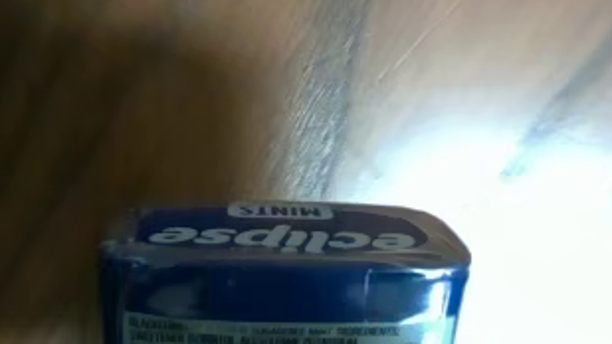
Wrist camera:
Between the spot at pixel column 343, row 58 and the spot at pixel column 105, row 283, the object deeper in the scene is the spot at pixel column 343, row 58.
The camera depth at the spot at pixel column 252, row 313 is 6.3 centimetres.
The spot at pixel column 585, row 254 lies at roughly 12.9 centimetres from the camera.
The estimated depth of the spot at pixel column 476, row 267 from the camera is 12.7 centimetres.
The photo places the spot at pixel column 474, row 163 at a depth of 12.1 centimetres.
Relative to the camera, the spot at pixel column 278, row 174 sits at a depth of 11.6 centimetres.
